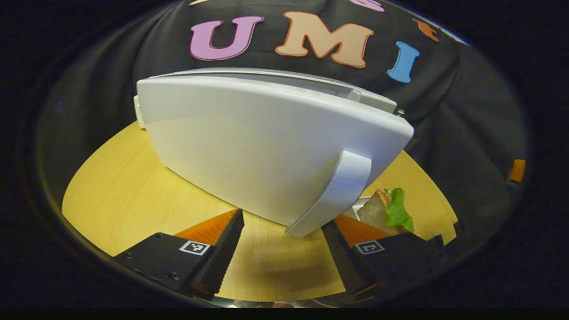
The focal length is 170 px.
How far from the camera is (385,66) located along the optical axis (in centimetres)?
45.3

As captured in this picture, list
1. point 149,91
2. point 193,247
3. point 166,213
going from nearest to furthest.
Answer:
point 193,247 < point 149,91 < point 166,213

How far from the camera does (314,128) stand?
3.85 inches

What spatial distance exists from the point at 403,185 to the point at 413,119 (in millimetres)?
428

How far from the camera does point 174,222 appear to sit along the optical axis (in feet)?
0.694

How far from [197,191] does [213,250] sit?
23.5 centimetres

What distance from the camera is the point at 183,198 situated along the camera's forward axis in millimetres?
256

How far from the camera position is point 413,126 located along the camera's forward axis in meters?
0.582

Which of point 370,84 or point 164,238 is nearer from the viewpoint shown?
point 164,238

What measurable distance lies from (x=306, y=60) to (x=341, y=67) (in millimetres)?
139

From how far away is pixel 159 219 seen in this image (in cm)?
20.3

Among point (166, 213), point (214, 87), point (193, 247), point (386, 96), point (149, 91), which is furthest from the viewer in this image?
point (386, 96)

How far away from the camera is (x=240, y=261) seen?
193 mm

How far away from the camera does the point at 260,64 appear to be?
0.504 meters

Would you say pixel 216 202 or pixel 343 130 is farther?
pixel 216 202

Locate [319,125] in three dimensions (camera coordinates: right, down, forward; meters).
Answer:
(0.021, -0.023, 0.095)

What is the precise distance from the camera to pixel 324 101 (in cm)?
8.5

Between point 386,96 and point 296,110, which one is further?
point 386,96

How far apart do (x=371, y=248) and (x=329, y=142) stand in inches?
3.06

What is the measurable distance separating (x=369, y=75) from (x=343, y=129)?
2.027 feet

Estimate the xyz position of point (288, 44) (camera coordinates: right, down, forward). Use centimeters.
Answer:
(1.6, -46.2, 44.8)

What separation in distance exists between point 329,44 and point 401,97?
1.268 ft

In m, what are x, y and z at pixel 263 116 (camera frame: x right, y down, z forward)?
(-0.014, -0.033, 0.106)
